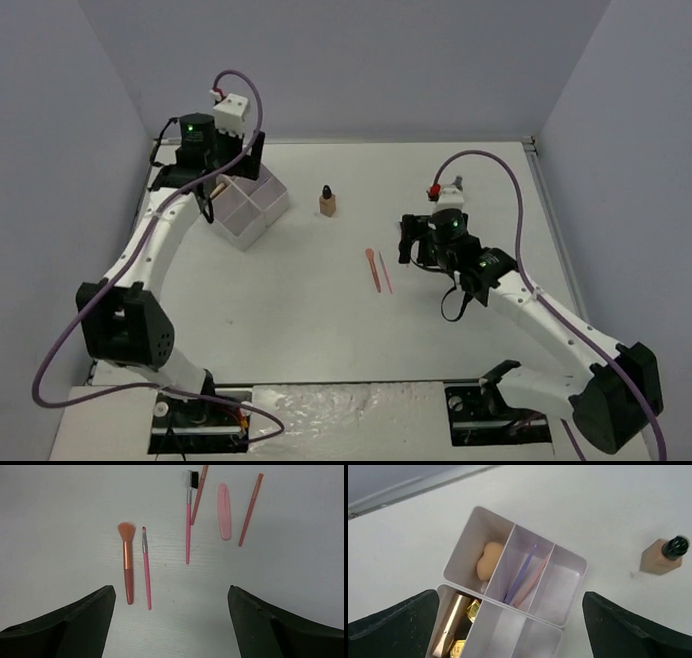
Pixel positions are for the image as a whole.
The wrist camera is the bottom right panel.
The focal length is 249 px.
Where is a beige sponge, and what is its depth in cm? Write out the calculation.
Pixel: (489, 559)
Endpoints: (479, 579), (497, 542)
Size in the image = √((497 − 479)² + (579 − 542)²) = 41 px
Physical size ≈ 5.6 cm
Depth = focal length × physical size / size in the image = 249 × 5.6 / 41 = 34.0 cm
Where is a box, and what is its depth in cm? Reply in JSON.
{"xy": [563, 590], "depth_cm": 37.9}
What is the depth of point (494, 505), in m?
0.431
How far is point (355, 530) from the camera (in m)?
0.464
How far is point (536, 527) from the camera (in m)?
0.410
